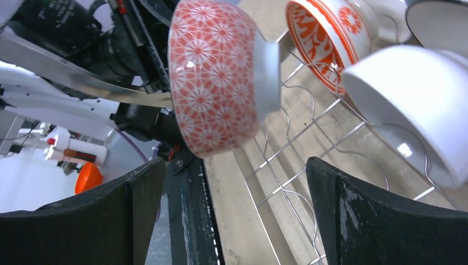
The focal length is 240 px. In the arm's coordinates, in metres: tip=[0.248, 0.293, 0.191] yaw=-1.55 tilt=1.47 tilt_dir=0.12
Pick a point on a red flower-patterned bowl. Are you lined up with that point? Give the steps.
Red flower-patterned bowl: pixel (223, 58)
Where the gripper would land if lowered straight down: (349, 210)
Gap right in the image ≈ 0.029 m (as if seen from straight overhead; perspective puts the point's pixel left of the landing spot)
Gap up in the image ≈ 0.037 m
Image right, in the arm's axes = (cos(yaw), sin(yaw)) = (cos(-1.55), sin(-1.55)) = (0.021, -1.000)
Image up, in the arm's axes = (-sin(yaw), cos(yaw)) = (1.000, 0.021)
Move = gap right * image right + gap up * image up = 0.029 * (0.021, -1.000) + 0.037 * (1.000, 0.021) = (0.038, -0.028) m
Goal = tip + move = (0.248, 0.293) + (0.038, -0.028) = (0.286, 0.265) m
Length of the move = sqrt(0.038^2 + (-0.028)^2) = 0.047 m
Lined up (within 0.02 m)? 0.047 >= 0.02, so no
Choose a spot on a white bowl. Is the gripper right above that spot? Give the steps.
White bowl: pixel (405, 85)
Where the gripper would land if lowered straight down: (349, 210)
Gap right in the image ≈ 0.094 m
Gap up in the image ≈ 0.032 m
Image right, in the arm's axes = (cos(yaw), sin(yaw)) = (cos(-1.55), sin(-1.55)) = (0.021, -1.000)
Image up, in the arm's axes = (-sin(yaw), cos(yaw)) = (1.000, 0.021)
Move = gap right * image right + gap up * image up = 0.094 * (0.021, -1.000) + 0.032 * (1.000, 0.021) = (0.034, -0.093) m
Goal = tip + move = (0.248, 0.293) + (0.034, -0.093) = (0.282, 0.200) m
Length of the move = sqrt(0.034^2 + (-0.093)^2) = 0.099 m
Lined up (within 0.02 m)? 0.099 >= 0.02, so no
